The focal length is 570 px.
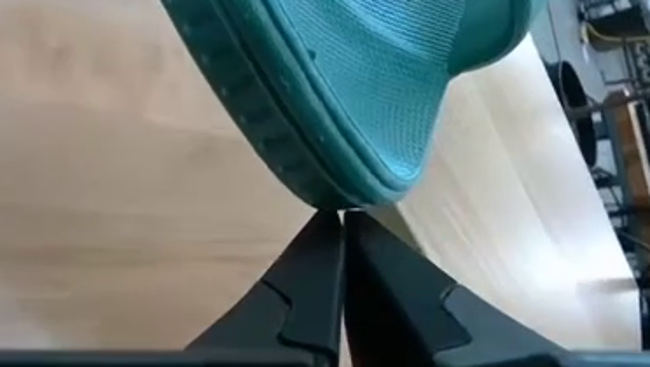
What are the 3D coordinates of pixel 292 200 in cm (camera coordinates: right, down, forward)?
(-2.1, 1.0, 35.9)

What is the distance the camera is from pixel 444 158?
0.201m

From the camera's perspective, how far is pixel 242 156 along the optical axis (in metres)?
0.329

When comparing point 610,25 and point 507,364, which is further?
point 610,25

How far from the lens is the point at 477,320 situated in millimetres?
66

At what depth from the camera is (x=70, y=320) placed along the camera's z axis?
9.18 inches

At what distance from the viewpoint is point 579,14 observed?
483.4 centimetres

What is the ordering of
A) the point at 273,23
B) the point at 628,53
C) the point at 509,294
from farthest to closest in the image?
the point at 628,53 → the point at 509,294 → the point at 273,23

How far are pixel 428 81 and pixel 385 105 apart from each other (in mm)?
17

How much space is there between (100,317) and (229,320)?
20.3 cm

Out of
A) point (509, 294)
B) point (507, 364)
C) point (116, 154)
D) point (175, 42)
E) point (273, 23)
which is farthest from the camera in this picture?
point (175, 42)

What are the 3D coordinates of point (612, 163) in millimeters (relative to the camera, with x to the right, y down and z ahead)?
(894, -65, 1798)

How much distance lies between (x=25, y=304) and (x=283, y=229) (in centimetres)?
15.9

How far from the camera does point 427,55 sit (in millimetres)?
120

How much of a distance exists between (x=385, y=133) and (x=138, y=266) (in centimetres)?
19.0

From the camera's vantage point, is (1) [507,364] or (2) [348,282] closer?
(1) [507,364]

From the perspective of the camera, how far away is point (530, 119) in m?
0.284

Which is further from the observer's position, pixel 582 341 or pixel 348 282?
pixel 582 341

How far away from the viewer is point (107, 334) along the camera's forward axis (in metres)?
0.245

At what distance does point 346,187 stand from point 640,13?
528.4 cm

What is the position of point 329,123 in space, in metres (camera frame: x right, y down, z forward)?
(0.001, -0.010, 0.093)

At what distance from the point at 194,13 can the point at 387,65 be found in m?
0.041

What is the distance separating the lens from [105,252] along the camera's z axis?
0.822ft
